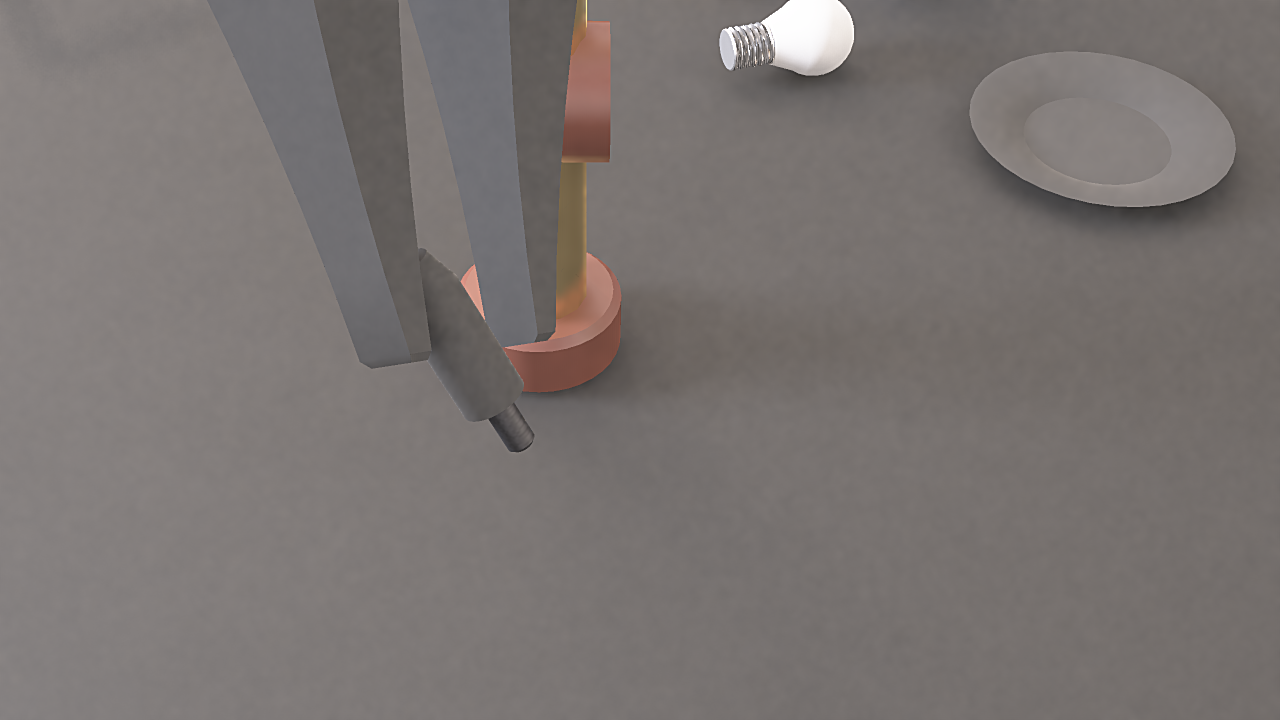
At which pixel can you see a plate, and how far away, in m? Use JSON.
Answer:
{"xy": [1102, 129], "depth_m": 0.955}

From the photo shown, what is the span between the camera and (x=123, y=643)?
0.68 metres

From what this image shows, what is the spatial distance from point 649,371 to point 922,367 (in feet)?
0.45

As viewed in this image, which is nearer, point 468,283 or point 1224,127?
point 468,283

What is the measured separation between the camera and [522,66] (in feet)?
0.95

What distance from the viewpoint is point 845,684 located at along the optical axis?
0.68 metres

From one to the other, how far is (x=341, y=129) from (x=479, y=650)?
1.496ft

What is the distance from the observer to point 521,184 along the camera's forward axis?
29.1cm

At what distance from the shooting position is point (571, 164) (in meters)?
0.72

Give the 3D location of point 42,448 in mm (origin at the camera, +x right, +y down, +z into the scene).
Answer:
(-280, 41, 760)

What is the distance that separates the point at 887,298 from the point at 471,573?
276 millimetres

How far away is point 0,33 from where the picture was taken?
1008 millimetres

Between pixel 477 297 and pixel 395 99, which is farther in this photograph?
pixel 477 297

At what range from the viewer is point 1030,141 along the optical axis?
3.101 feet

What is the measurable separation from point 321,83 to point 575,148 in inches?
17.69

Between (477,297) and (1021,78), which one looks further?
(1021,78)

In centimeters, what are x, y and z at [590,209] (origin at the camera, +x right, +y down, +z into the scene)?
(-2.7, -8.3, 89.7)

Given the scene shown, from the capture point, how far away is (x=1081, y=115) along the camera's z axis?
96.5 cm
